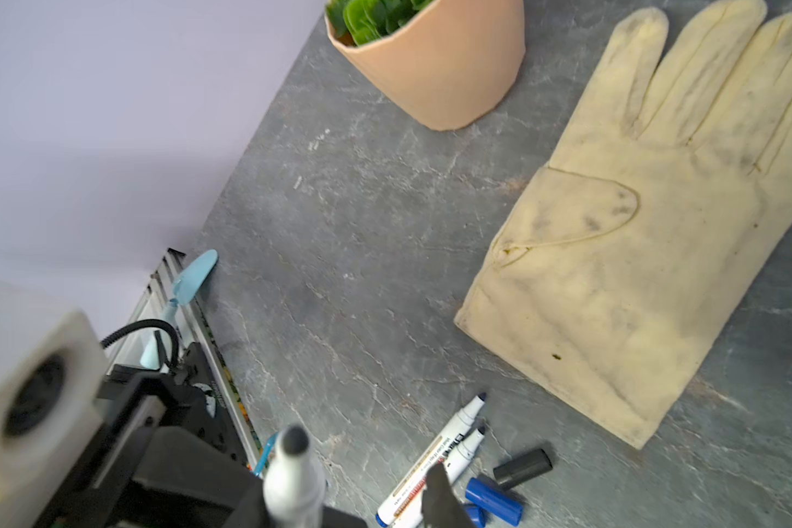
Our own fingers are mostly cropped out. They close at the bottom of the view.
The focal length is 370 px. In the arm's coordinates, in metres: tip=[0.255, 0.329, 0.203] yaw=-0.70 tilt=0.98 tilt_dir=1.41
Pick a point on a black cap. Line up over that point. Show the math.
Black cap: at (531, 464)
Spot straight below the gripper: (521, 459)
Gap right in the picture ≈ 0.005 m
Gap up in the picture ≈ -0.003 m
Picture right, in the arm's axes = (cos(yaw), sin(yaw)) = (cos(-0.70), sin(-0.70)) = (0.765, -0.644)
Picture up, in the arm's axes = (-sin(yaw), cos(yaw)) = (0.644, 0.765)
Move = gap right · picture right + gap up · picture up = 0.005 · (0.765, -0.644) + (-0.003) · (0.644, 0.765) = (0.002, -0.006) m
New position = tip + move = (0.255, 0.329) + (0.002, -0.006) = (0.257, 0.323) m
Distance to move = √(0.002² + (-0.006)²) = 0.006 m
Lined up already (within 0.02 m)? 0.006 < 0.02, so yes
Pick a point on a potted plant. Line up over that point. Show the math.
Potted plant: at (433, 39)
Spot straight below the gripper: (521, 459)
Gap right in the picture ≈ 0.002 m
Gap up in the picture ≈ 0.243 m
Picture right, in the arm's axes = (cos(yaw), sin(yaw)) = (cos(-0.70), sin(-0.70)) = (0.765, -0.644)
Picture up, in the arm's axes = (-sin(yaw), cos(yaw)) = (0.644, 0.765)
Move = gap right · picture right + gap up · picture up = 0.002 · (0.765, -0.644) + 0.243 · (0.644, 0.765) = (0.158, 0.185) m
New position = tip + move = (0.255, 0.329) + (0.158, 0.185) = (0.413, 0.514) m
Distance to move = √(0.158² + 0.185²) = 0.243 m
Lined up already (within 0.02 m)? 0.243 ≥ 0.02, so no
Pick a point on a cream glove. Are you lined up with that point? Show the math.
Cream glove: at (644, 228)
Spot straight below the gripper: (521, 459)
Gap right in the picture ≈ 0.088 m
Gap up in the picture ≈ 0.127 m
Picture right, in the arm's axes = (cos(yaw), sin(yaw)) = (cos(-0.70), sin(-0.70)) = (0.765, -0.644)
Picture up, in the arm's axes = (-sin(yaw), cos(yaw)) = (0.644, 0.765)
Move = gap right · picture right + gap up · picture up = 0.088 · (0.765, -0.644) + 0.127 · (0.644, 0.765) = (0.149, 0.040) m
New position = tip + move = (0.255, 0.329) + (0.149, 0.040) = (0.404, 0.369) m
Distance to move = √(0.149² + 0.040²) = 0.154 m
Lined up (within 0.02 m)? 0.154 ≥ 0.02, so no
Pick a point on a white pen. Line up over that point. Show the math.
White pen: at (462, 421)
Spot straight below the gripper: (521, 459)
Gap right in the picture ≈ -0.038 m
Gap up in the picture ≈ 0.022 m
Picture right, in the arm's axes = (cos(yaw), sin(yaw)) = (cos(-0.70), sin(-0.70)) = (0.765, -0.644)
Picture up, in the arm's axes = (-sin(yaw), cos(yaw)) = (0.644, 0.765)
Move = gap right · picture right + gap up · picture up = -0.038 · (0.765, -0.644) + 0.022 · (0.644, 0.765) = (-0.015, 0.041) m
New position = tip + move = (0.255, 0.329) + (-0.015, 0.041) = (0.240, 0.370) m
Distance to move = √((-0.015)² + 0.041²) = 0.044 m
Lined up already (within 0.02 m)? 0.044 ≥ 0.02, so no
